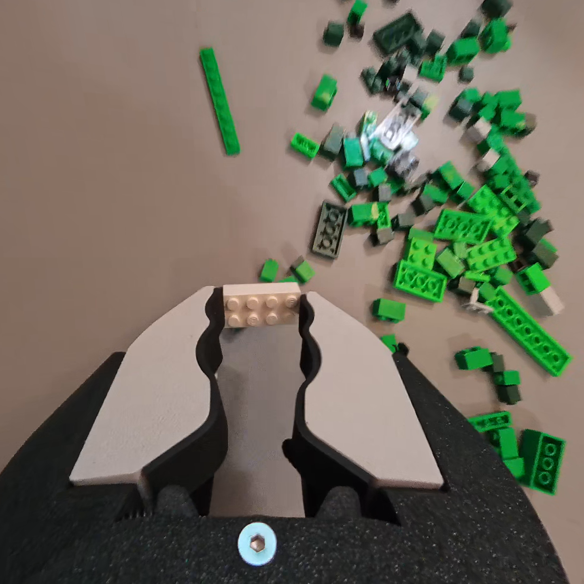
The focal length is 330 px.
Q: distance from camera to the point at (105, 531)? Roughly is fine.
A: About 2 inches
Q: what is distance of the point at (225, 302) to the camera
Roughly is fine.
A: About 5 inches
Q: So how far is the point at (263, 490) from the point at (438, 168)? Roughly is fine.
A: About 9 inches
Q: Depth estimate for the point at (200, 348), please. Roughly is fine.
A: About 4 inches
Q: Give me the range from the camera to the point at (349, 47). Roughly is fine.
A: About 9 inches
